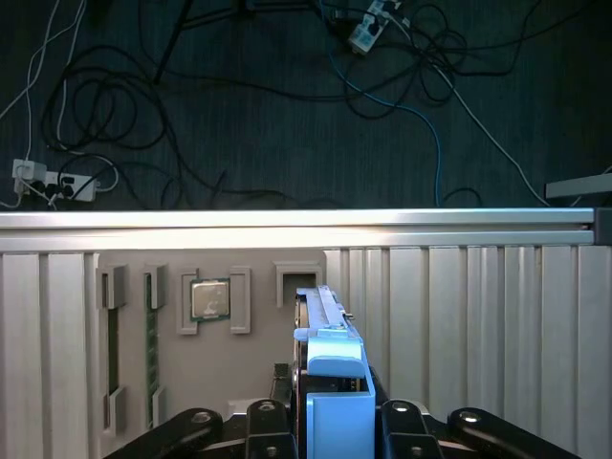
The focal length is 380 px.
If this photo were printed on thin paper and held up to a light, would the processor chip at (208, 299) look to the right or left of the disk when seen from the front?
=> Left.
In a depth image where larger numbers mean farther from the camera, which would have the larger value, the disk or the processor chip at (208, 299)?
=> The processor chip.
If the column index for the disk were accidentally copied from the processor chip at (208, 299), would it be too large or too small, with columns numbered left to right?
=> Too small.
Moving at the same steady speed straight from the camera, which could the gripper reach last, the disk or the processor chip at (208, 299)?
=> The processor chip.
